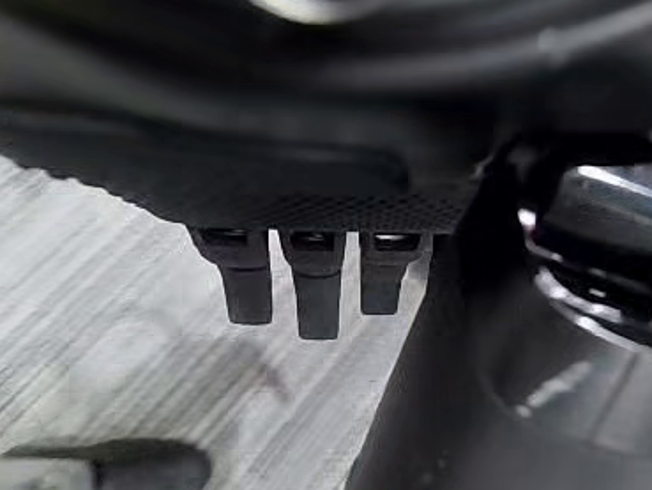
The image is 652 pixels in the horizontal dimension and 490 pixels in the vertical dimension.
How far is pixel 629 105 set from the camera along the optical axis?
0.169ft

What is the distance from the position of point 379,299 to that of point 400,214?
10.1 centimetres

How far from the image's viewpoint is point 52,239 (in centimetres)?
57.8

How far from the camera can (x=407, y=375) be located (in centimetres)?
6.6

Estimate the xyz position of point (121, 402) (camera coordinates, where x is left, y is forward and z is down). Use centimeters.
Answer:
(21.2, 56.3, 16.5)

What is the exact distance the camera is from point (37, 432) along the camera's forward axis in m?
0.537

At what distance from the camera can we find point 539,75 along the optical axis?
0.170 feet

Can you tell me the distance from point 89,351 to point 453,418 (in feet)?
1.892

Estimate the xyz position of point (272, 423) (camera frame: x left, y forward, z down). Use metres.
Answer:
(0.061, 0.603, 0.206)

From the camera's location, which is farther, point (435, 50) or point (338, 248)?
point (338, 248)

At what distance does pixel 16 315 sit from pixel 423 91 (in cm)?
59.5

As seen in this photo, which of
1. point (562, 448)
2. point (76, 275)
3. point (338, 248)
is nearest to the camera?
point (562, 448)

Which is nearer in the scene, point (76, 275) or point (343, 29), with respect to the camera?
point (343, 29)

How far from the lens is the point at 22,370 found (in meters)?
0.546

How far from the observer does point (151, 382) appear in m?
0.575

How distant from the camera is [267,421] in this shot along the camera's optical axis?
0.602 metres

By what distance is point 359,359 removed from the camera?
65.1 cm

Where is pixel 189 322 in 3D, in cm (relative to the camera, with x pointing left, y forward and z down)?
(14.8, 59.9, 8.7)

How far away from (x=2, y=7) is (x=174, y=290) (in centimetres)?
56.7

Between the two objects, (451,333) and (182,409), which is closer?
(451,333)

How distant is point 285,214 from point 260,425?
56.2 centimetres

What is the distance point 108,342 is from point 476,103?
58.1 cm

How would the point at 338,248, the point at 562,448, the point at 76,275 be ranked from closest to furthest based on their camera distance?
the point at 562,448 < the point at 338,248 < the point at 76,275
